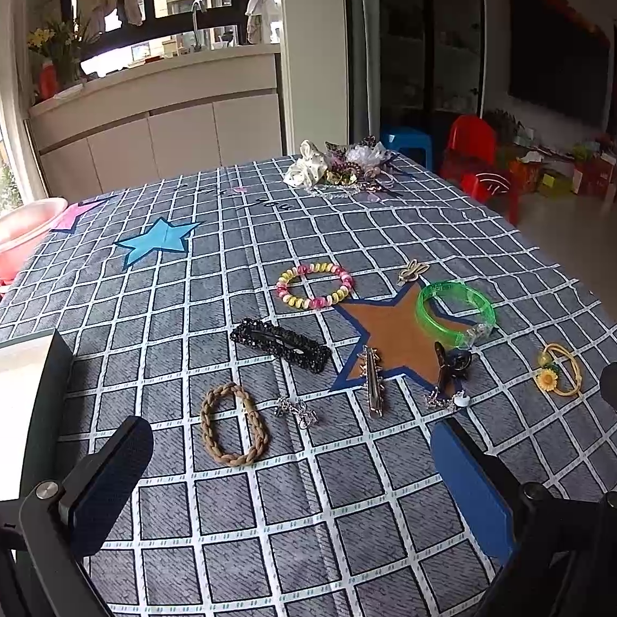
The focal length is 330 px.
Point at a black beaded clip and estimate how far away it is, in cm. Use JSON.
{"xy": [288, 345], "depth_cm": 26.4}
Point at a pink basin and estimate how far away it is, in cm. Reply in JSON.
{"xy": [30, 222], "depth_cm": 96.1}
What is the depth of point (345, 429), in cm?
21.0
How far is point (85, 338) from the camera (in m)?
0.28
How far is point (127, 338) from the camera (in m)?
0.28
